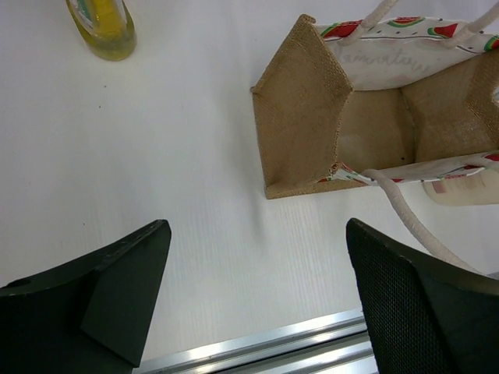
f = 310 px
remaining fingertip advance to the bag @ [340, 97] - 13 centimeters
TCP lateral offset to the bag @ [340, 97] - right 7 centimeters
